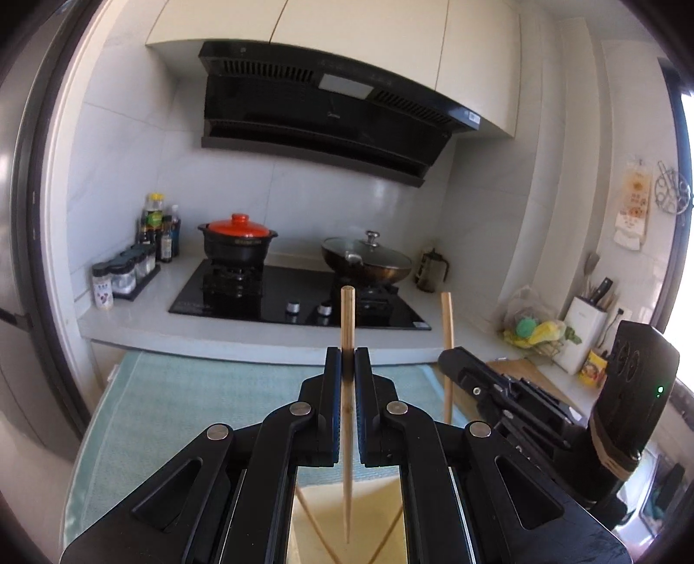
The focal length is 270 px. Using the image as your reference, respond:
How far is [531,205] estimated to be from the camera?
0.716 meters

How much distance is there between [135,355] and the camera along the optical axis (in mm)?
449

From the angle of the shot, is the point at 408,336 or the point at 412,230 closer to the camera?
the point at 408,336

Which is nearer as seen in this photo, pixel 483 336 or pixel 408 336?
pixel 408 336

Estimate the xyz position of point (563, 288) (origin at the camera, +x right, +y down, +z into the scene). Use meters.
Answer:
(0.771, 0.004, 0.715)

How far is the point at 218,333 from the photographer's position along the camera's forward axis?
0.544 meters

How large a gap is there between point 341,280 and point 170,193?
751mm

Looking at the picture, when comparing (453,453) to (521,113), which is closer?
(453,453)

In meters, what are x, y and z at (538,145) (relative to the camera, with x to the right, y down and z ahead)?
(0.655, -0.481, 0.637)

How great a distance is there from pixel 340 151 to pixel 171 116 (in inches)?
27.65

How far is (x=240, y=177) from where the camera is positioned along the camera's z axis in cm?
90.5

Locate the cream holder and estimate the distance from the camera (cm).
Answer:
[374, 511], 23.8 cm

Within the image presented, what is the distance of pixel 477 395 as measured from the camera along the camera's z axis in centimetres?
12.5

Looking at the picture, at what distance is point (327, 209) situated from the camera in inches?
41.23

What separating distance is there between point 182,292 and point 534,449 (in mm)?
785

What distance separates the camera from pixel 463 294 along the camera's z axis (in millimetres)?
995

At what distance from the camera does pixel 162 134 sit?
71.4cm

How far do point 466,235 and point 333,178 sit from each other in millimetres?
587
